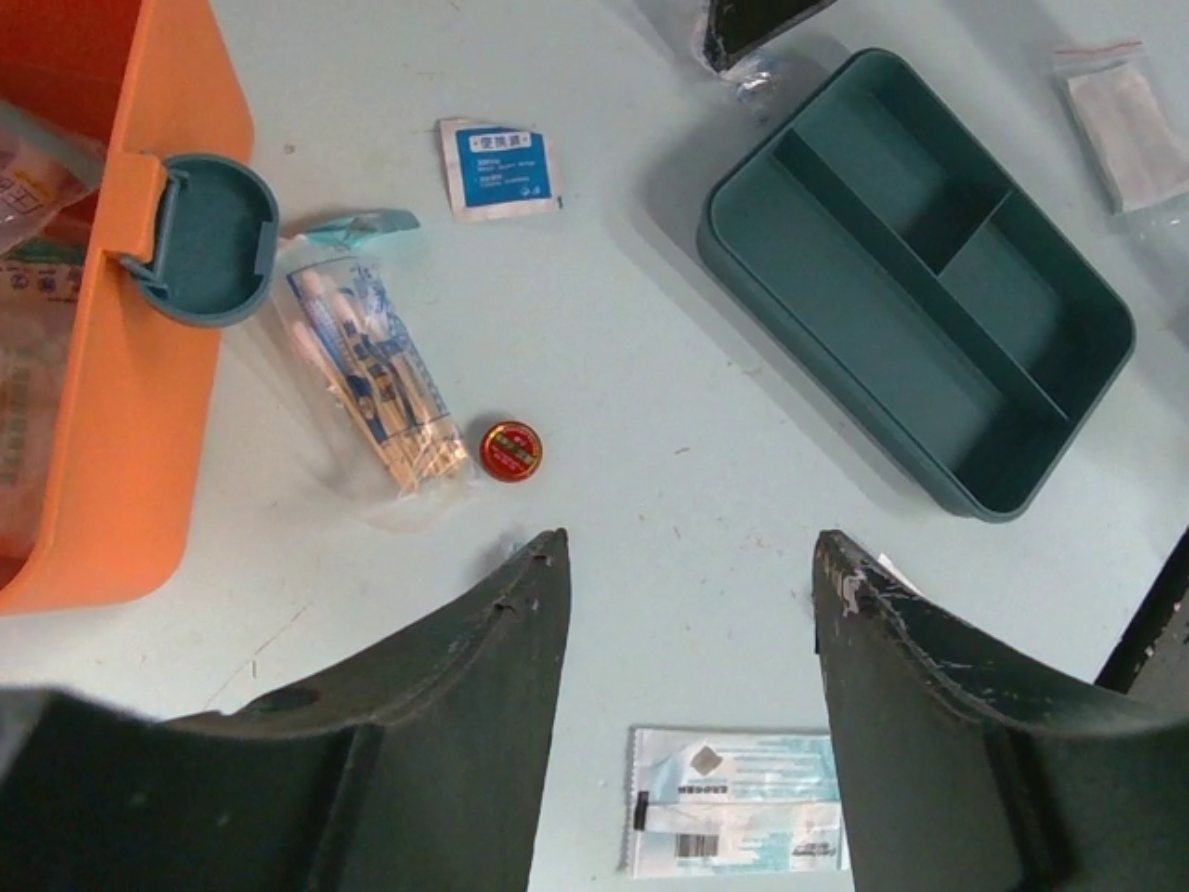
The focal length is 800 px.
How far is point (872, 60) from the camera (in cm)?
40.6
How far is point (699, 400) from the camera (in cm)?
37.5
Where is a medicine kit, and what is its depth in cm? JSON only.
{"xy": [134, 467], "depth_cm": 23.5}
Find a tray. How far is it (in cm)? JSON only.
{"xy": [888, 326], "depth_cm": 41.1}
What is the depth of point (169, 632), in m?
0.296
